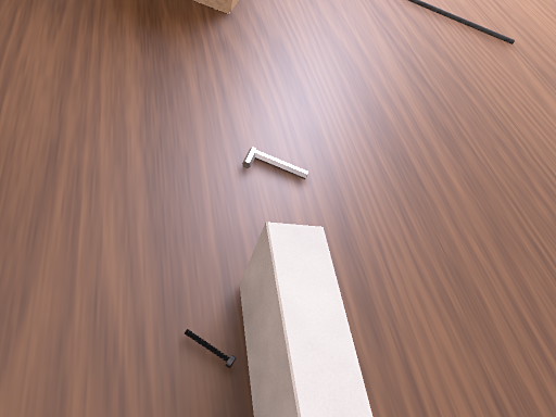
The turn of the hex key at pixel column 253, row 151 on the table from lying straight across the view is 15°.
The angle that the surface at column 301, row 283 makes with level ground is 0°.
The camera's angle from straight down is 46°.
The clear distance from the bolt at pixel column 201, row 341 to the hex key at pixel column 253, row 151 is 125 mm.
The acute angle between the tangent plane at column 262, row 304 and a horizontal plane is 90°.
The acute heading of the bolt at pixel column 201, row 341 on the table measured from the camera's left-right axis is 28°.
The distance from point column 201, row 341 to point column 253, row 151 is 143 mm.
